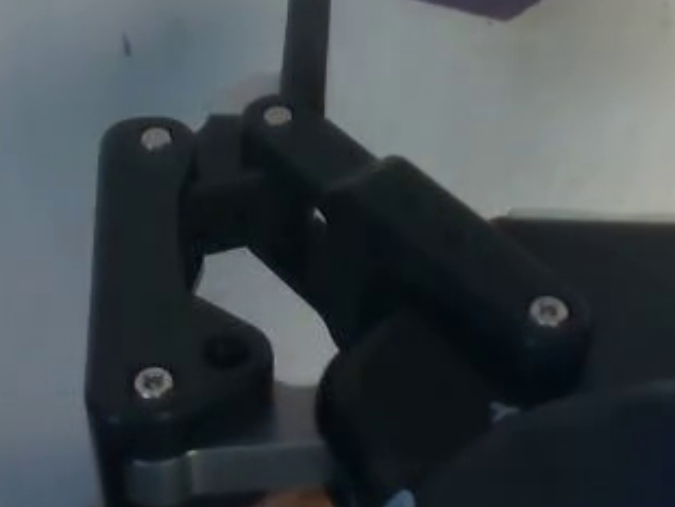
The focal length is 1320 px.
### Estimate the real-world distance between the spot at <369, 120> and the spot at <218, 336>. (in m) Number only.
0.177

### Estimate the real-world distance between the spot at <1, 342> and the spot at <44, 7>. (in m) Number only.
0.105

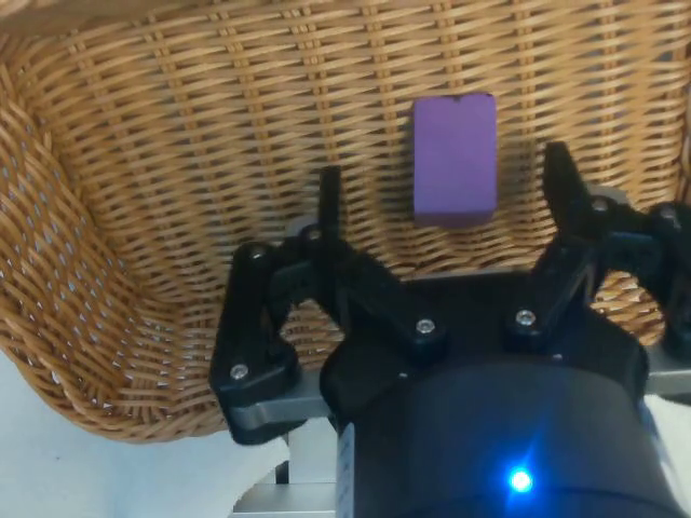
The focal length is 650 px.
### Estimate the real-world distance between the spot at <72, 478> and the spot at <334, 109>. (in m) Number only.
0.300

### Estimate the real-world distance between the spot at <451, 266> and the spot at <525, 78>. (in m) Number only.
0.088

